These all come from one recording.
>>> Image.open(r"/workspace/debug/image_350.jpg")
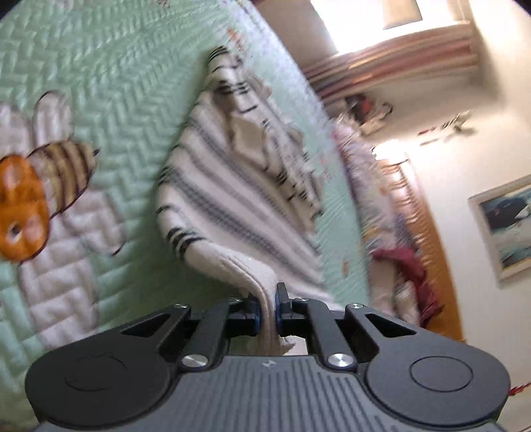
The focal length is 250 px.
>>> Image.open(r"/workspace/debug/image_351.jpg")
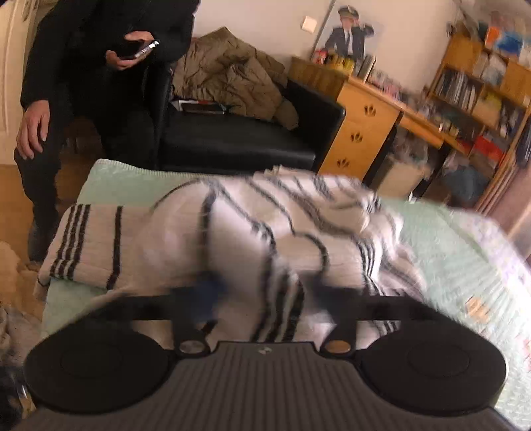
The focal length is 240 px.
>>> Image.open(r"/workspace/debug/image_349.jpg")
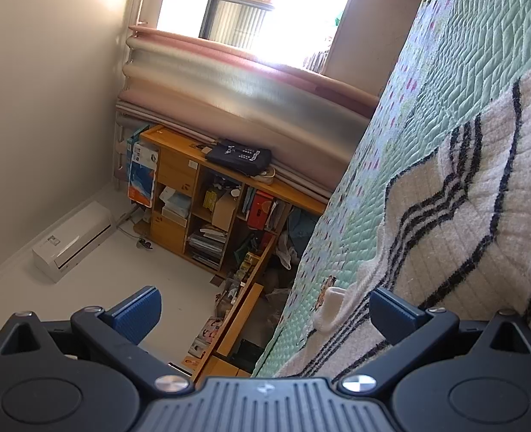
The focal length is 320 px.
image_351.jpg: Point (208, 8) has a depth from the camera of 962 mm.
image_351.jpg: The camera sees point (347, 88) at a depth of 951 mm.
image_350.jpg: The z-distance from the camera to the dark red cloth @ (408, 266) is 1086 mm.
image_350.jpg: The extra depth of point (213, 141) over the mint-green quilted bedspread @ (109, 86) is 114 mm.
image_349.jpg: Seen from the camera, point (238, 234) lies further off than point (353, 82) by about 485 mm.
